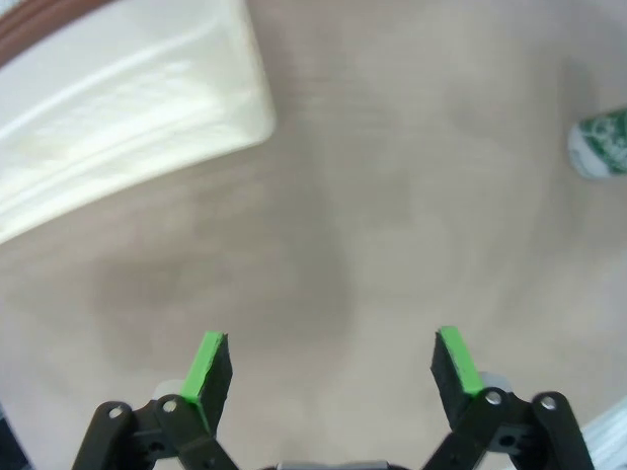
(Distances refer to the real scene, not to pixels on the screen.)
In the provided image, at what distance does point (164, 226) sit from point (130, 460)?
8.00 inches

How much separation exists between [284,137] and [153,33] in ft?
0.59

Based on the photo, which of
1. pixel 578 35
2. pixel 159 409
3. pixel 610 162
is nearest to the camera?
pixel 159 409

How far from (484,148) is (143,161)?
0.25 metres

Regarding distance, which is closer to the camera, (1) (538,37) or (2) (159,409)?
(2) (159,409)

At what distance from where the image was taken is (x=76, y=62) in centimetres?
8.0

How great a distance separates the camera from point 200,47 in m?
0.10

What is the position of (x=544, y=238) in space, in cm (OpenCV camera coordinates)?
(19.1, 0.2, 26.3)

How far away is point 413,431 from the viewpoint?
0.27 m

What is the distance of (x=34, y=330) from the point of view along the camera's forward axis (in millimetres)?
265

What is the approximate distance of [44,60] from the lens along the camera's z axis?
0.07 m

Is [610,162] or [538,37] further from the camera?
[538,37]

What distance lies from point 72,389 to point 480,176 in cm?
39.8

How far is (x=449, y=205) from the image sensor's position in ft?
0.86

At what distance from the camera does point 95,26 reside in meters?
0.07

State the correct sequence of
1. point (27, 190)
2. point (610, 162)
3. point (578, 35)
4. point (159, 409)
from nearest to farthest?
1. point (159, 409)
2. point (27, 190)
3. point (610, 162)
4. point (578, 35)

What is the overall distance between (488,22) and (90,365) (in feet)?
1.50

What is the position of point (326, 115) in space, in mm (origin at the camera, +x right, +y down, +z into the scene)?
(10, -87, 259)

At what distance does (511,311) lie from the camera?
0.27 meters

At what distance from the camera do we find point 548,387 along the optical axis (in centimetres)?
27.0

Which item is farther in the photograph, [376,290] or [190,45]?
[376,290]

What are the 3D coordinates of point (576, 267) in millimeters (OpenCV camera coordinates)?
(231, 28, 264)

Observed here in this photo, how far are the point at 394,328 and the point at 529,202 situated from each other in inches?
5.88
